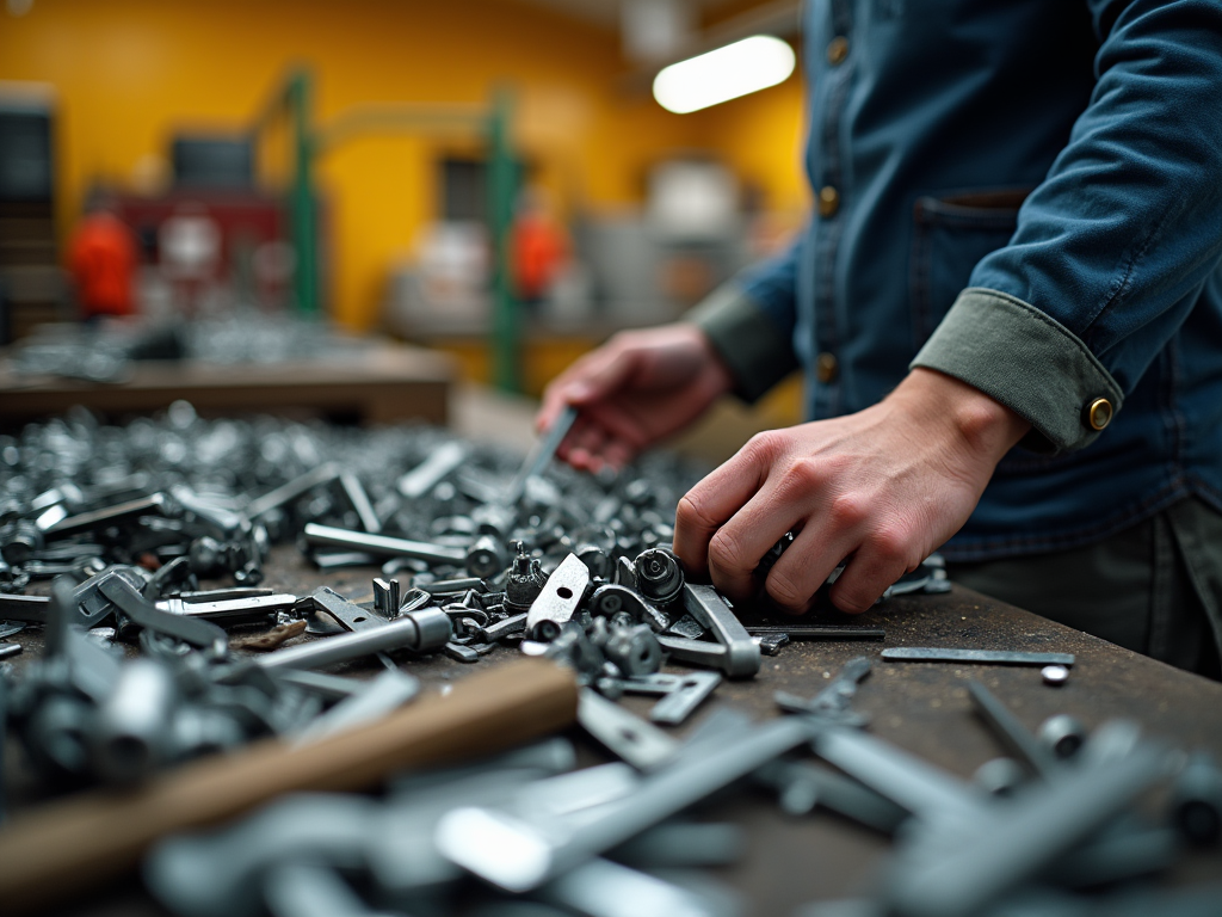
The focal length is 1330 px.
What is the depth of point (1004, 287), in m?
0.71
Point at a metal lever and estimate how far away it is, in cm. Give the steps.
Pixel: (612, 826)
Endpoints: (458, 863), (810, 734)
Size in pixels = √((810 − 458)² + (863 − 734)²) = 375 px
Actual size ≈ 13.7 cm
Distance from the camera = focal length × actual size ÷ size in pixels = 1330 × 13.7 ÷ 375 = 48.6 cm
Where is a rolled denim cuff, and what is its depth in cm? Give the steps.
Pixel: (1024, 368)
Endpoints: (946, 314), (1108, 422)
Size in pixels = √((1108 − 946)² + (422 − 314)²) = 195 px
Actual size ≈ 10.2 cm
Distance from the camera = focal length × actual size ÷ size in pixels = 1330 × 10.2 ÷ 195 = 69.6 cm
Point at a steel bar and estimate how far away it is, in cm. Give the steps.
Pixel: (364, 644)
Endpoints: (259, 665), (448, 623)
Size in pixels = √((448 − 259)² + (665 − 623)²) = 194 px
Actual size ≈ 9.2 cm
Distance from the camera = focal length × actual size ÷ size in pixels = 1330 × 9.2 ÷ 194 = 63.1 cm
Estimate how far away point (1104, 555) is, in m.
0.85
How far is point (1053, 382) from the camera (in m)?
0.70
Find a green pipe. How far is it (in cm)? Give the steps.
Pixel: (503, 246)
Endpoints: (498, 92), (505, 391)
Size in pixels = √((505 − 498)² + (391 − 92)²) = 299 px
Actual size ≈ 64.3 cm
Distance from the camera = focal length × actual size ÷ size in pixels = 1330 × 64.3 ÷ 299 = 286.0 cm
